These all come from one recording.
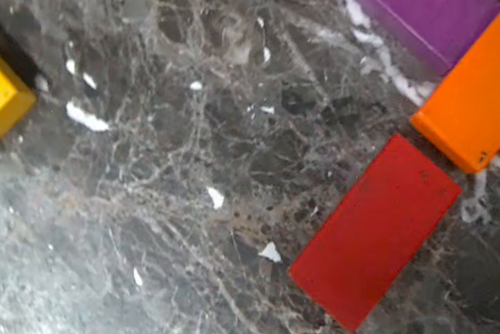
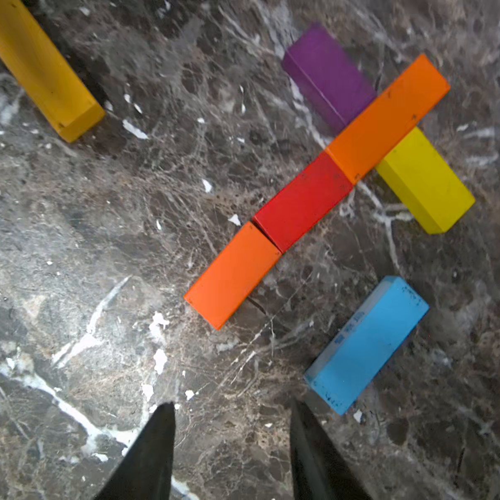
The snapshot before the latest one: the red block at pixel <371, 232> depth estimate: 17 cm
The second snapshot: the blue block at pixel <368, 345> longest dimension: 9 cm
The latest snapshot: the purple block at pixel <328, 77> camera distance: 18 cm
